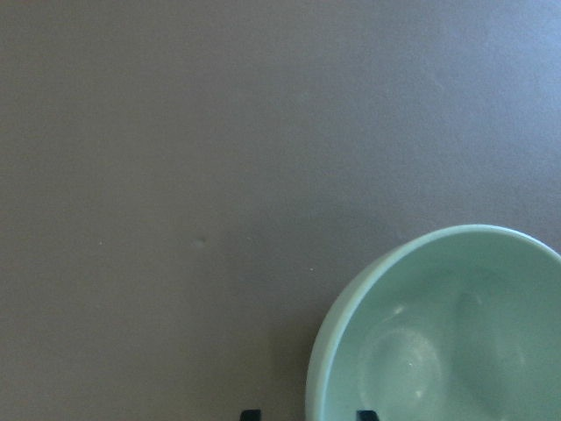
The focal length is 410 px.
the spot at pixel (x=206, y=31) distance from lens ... 193 mm.
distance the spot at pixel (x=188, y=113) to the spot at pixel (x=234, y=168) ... 33 mm.
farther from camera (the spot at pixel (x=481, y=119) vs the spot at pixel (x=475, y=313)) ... The spot at pixel (x=481, y=119).
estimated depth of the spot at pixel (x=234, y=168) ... 189 mm.
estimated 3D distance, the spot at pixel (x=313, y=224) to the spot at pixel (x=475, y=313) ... 86 mm.
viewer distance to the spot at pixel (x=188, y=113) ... 187 mm.
